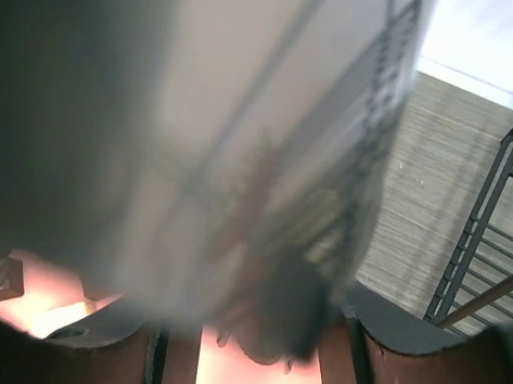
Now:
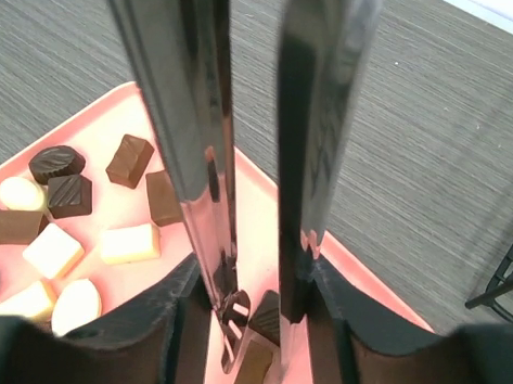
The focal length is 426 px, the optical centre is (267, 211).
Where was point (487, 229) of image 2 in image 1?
[417, 266]
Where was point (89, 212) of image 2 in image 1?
[21, 294]
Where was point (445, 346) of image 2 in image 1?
on the gripper
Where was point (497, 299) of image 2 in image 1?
hidden
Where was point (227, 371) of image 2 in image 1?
out of view
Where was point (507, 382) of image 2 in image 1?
on the gripper
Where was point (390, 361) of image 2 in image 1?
on the gripper
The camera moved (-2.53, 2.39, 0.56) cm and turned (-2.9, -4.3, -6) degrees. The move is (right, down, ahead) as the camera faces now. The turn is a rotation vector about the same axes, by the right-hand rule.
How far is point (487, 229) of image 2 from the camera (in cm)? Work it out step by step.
Match in image 1: (417, 266)
Lens distortion: small
Without the rotation = (417, 266) rotated by (2.9, 4.3, 6) degrees = (447, 263)
Parallax in x = 447 − 487 = -40 px
Pixels from centre = 447 − 267 = 180 px
Depth = (focal length × move right − pixels from centre × move ahead) ÷ parallax = (426 × (-2.53) − 180 × 0.56) ÷ (-40) = (-1077.78 − 100.8) ÷ (-40) = -1178.58 ÷ (-40) = 29.5 cm
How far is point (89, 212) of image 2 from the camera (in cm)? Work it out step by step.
Match in image 1: (21, 294)
Lens distortion: small
Without the rotation = (21, 294) rotated by (2.9, 4.3, 6) degrees = (58, 246)
Parallax in y = 246 − 212 = 34 px
Pixels from centre = 246 − 211 = 35 px
Depth = (focal length × move down − pixels from centre × move ahead) ÷ parallax = (426 × 2.39 − 35 × 0.56) ÷ 34 = (1018.14 − 19.6) ÷ 34 = 998.54 ÷ 34 = 29.4 cm
